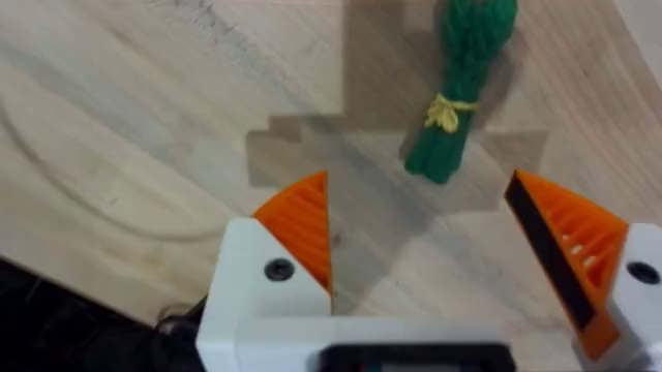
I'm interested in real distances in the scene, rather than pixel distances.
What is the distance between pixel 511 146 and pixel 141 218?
231 millimetres

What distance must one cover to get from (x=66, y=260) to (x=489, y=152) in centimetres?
27.7

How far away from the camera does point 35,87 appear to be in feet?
0.649

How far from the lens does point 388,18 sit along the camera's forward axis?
0.193 m

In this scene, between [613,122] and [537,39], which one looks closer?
[537,39]

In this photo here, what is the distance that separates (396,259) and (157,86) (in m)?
0.182

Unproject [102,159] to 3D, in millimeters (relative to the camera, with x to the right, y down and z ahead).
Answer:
(-129, -17, 217)

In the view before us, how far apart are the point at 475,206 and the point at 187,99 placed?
0.609ft

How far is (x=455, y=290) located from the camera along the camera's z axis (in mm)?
274

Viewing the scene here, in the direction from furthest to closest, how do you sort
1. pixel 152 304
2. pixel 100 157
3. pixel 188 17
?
pixel 152 304
pixel 100 157
pixel 188 17

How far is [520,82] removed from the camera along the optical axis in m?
0.211

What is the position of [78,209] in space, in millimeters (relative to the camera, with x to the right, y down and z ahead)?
(-152, 12, 229)

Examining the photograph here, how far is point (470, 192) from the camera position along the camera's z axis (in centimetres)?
23.9

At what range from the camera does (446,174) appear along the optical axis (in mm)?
226

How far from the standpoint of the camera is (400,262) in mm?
260

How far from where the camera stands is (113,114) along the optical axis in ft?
0.676

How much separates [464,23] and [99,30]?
0.184 m

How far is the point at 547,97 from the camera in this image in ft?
0.707

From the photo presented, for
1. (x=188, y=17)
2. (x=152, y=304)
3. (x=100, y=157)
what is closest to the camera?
(x=188, y=17)

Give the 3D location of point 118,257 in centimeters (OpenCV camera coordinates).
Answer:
(-13.7, 4.4, 24.6)

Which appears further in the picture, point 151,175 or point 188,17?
point 151,175

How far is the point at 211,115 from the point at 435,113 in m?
0.125

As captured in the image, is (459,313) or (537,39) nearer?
(537,39)
